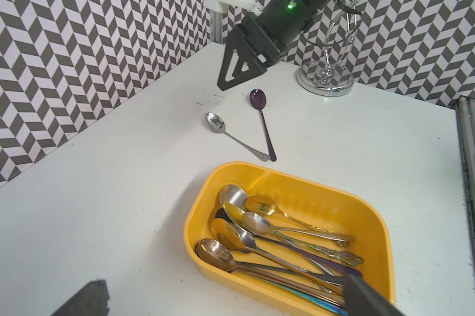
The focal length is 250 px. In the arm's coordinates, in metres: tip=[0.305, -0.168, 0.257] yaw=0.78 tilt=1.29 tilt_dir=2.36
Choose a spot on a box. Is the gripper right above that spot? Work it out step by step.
Box: pixel (289, 285)
Where the gripper would land: below the image
Gap right in the image ≈ 0.099 m
Gap up in the image ≈ 0.078 m
Image right, in the arm's axes = (cos(yaw), sin(yaw)) = (cos(0.78), sin(0.78)) = (0.711, 0.703)
Image up, in the arm's axes = (-sin(yaw), cos(yaw)) = (-0.703, 0.711)
Move = gap right × image right + gap up × image up = 0.099 × (0.711, 0.703) + 0.078 × (-0.703, 0.711) = (0.016, 0.125) m
Goal = tip + move = (0.305, -0.168) + (0.016, 0.125) = (0.321, -0.043) m
Distance to move = √(0.016² + 0.125²) = 0.126 m
Lined up (within 0.02 m)? 0.126 ≥ 0.02, so no
